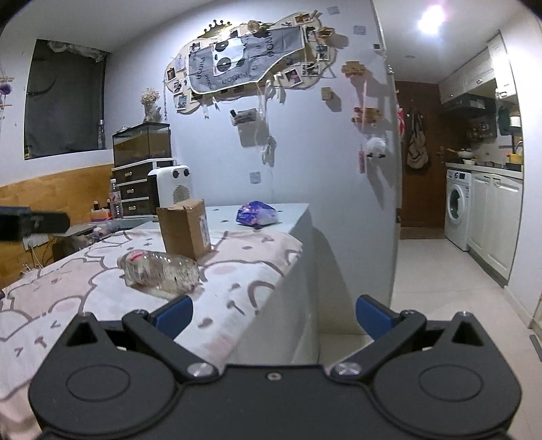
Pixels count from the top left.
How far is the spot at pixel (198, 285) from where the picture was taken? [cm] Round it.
43 centimeters.

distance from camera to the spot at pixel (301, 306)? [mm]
772 millimeters.

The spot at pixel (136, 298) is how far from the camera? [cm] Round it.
39 centimeters.

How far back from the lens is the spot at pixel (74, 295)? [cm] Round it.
39 centimeters.

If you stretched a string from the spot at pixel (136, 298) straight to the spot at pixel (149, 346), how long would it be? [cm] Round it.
40 centimeters.

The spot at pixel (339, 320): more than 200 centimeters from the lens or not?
Nope.

